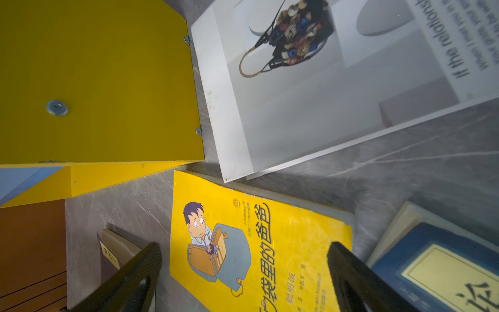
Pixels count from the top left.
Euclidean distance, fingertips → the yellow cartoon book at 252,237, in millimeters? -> around 85 mm
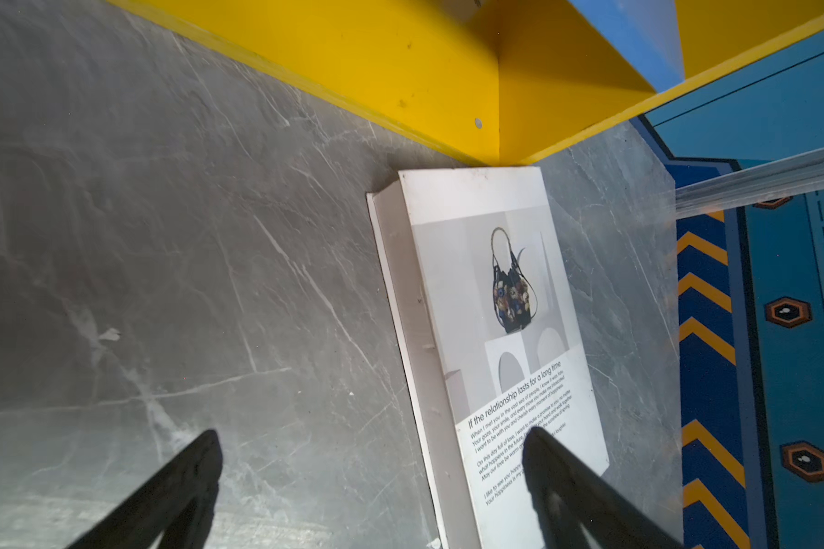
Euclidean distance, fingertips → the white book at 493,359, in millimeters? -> around 154 mm
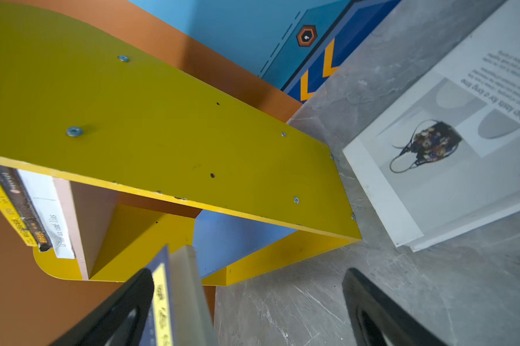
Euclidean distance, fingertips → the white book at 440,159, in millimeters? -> around 273 mm
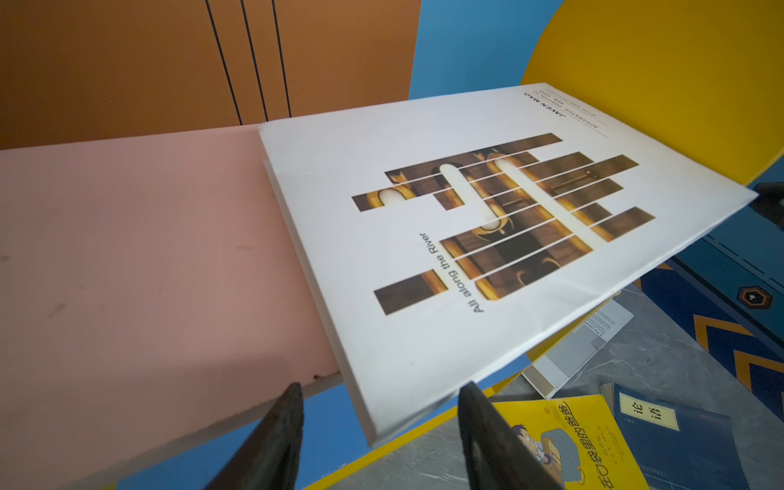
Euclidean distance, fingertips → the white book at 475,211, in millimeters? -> around 91 mm
